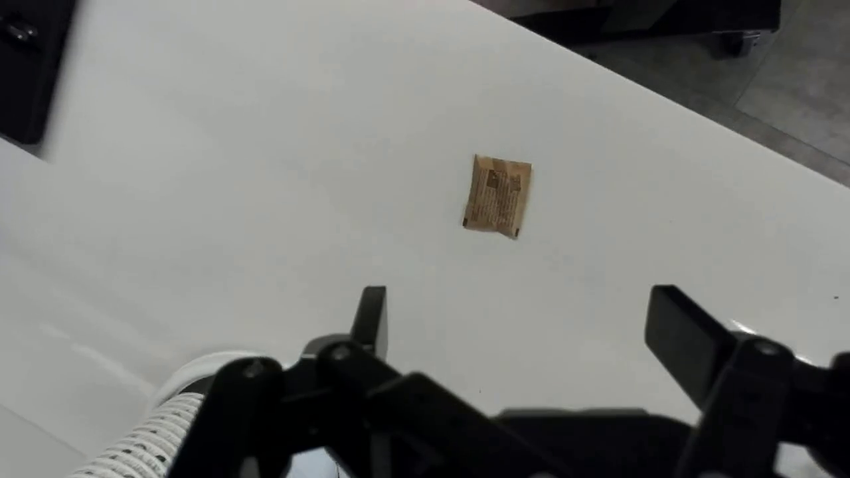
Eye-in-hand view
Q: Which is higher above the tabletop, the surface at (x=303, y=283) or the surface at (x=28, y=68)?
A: The surface at (x=28, y=68) is higher.
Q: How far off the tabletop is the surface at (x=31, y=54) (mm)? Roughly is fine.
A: It's 21 millimetres up.
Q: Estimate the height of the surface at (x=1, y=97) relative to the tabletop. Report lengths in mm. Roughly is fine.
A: It's 20 millimetres up.
